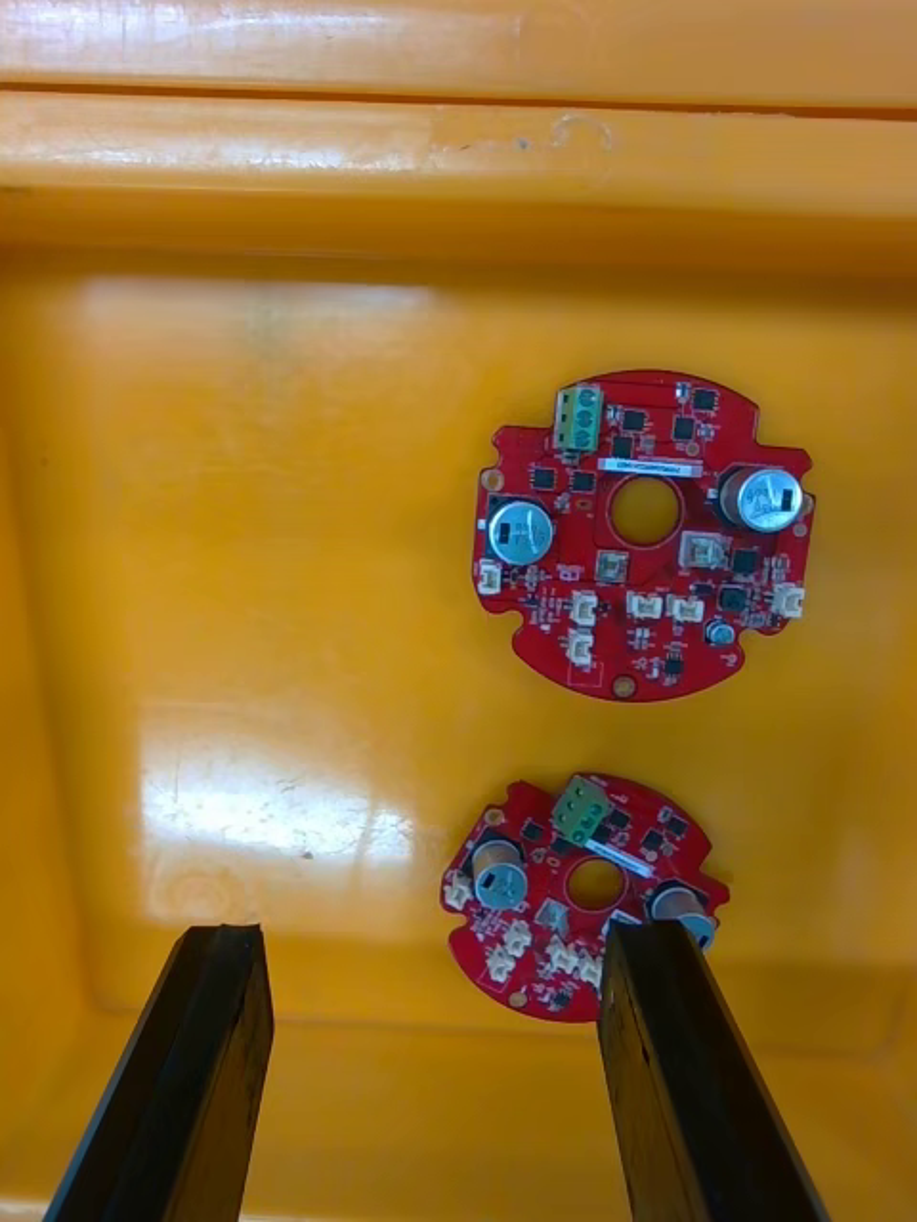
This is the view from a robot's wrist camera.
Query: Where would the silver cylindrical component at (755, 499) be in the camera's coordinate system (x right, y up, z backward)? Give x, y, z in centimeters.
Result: 7.8, 2.3, -18.6
